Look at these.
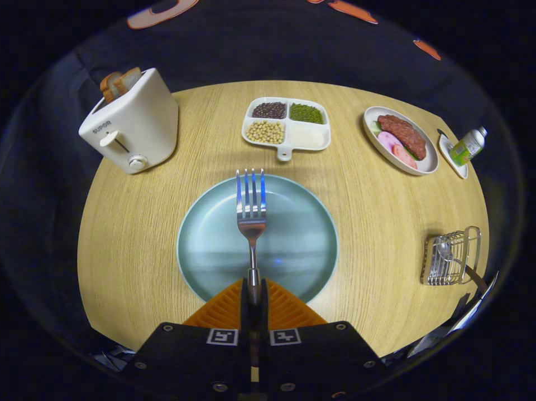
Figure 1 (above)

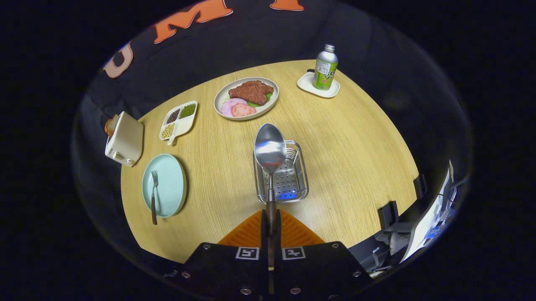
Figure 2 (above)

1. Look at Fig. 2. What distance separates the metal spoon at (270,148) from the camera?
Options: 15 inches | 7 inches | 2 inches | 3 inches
7 inches
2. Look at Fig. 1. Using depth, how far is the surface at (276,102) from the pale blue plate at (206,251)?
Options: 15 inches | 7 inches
15 inches
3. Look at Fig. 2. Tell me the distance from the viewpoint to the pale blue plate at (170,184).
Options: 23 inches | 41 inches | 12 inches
12 inches
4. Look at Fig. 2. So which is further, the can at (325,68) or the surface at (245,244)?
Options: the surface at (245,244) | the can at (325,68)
the can at (325,68)
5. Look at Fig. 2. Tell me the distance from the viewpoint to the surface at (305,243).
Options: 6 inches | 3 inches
3 inches
